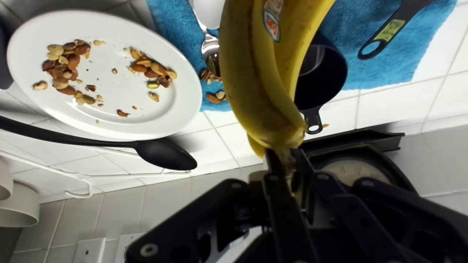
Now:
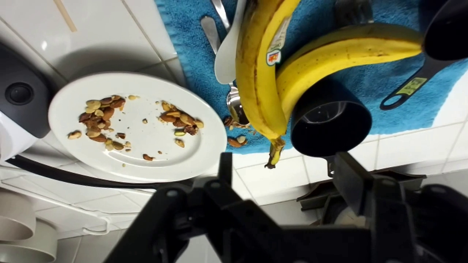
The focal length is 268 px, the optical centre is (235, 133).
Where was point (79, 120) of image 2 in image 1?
[43, 69]
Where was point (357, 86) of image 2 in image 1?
[335, 33]
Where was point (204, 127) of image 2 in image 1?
[177, 78]
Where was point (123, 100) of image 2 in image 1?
[87, 45]
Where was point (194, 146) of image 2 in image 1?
[169, 100]
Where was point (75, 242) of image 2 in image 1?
[58, 206]
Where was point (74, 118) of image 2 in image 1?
[37, 66]
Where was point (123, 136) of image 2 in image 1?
[93, 89]
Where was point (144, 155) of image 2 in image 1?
[118, 110]
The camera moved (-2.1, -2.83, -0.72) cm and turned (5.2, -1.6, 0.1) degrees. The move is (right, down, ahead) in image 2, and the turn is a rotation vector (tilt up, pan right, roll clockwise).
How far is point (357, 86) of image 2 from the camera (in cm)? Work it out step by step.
Match in image 1: (335, 33)
Lens distortion: small
Without the rotation = (335, 33) rotated by (-5.2, 1.6, -0.1) degrees = (340, 59)
Shift in y = 59 - 86 = -27 px
Pixels from centre = 59 - 133 = -74 px
Depth = (focal length · move down - pixels from centre · move ahead) / shift = (268 · (-2.83) - (-74) · (-0.72)) / (-27) = (-758.44 - 53.28) / (-27) = -811.72 / (-27) = 30.1 cm
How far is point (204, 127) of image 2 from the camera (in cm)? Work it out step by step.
Match in image 1: (177, 78)
Lens distortion: small
Without the rotation = (177, 78) rotated by (-5.2, 1.6, -0.1) degrees = (185, 103)
Shift in y = 103 - 127 = -24 px
Pixels from centre = 103 - 133 = -30 px
Depth = (focal length · move down - pixels from centre · move ahead) / shift = (268 · (-2.83) - (-30) · (-0.72)) / (-24) = (-758.44 - 21.6) / (-24) = -780.04 / (-24) = 32.5 cm
